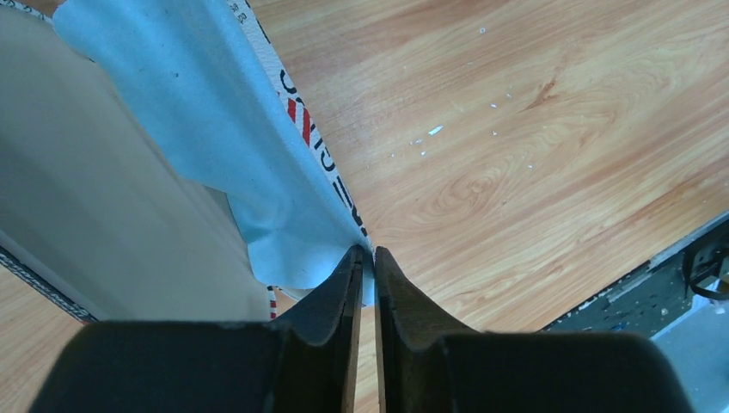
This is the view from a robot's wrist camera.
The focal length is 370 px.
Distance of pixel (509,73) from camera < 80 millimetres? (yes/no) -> No.
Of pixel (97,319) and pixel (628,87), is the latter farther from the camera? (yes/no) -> Yes.
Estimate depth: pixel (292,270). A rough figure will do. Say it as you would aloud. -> One hundred seventy-two millimetres.
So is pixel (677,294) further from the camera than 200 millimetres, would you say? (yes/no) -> Yes.
